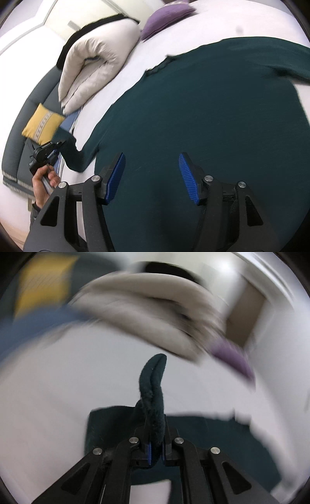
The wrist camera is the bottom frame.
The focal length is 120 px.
- Find the real distance, not the image one, between the spot at 214,301 and the cream folded duvet located at 139,310.
- 351 mm.
- Camera-to-cream folded duvet located at 139,310 range?
- 485 mm.
- is the white bed located at 58,387 nearer to camera compared to the spot at 136,383
Yes or no?
- Yes.
- Identify whichever of the spot at 110,340 and the spot at 151,302 lies farther from the camera.
- The spot at 151,302.
- distance from camera to the spot at 141,445?
- 76 mm.
- How far off is the spot at 59,422 from whoever took this picture?
- 159 mm.
- how about the spot at 86,345, is it farther than 450 mm from the camera
Yes or no?
- No.
